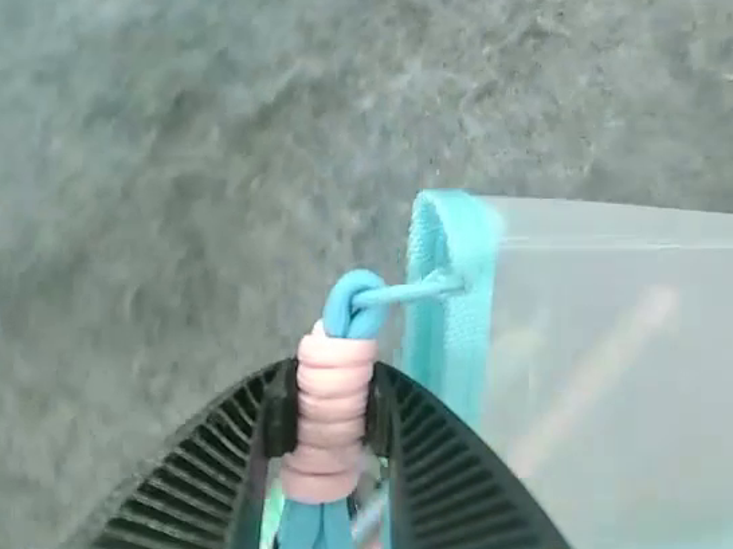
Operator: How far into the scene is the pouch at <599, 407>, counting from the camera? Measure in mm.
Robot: about 219 mm
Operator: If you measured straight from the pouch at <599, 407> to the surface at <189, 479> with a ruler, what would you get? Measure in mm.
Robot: about 168 mm
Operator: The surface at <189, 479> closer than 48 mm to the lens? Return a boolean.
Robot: false
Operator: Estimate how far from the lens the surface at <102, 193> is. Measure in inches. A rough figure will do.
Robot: about 8 in
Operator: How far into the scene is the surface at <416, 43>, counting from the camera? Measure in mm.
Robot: about 198 mm
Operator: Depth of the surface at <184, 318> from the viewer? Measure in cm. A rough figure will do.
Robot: about 22 cm
